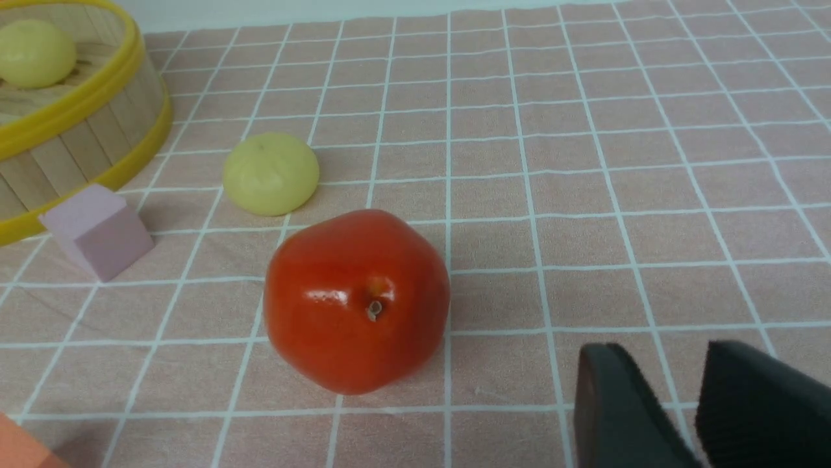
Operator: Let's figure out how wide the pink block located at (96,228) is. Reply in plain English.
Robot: The true width of the pink block located at (96,228) is 4.1 centimetres.
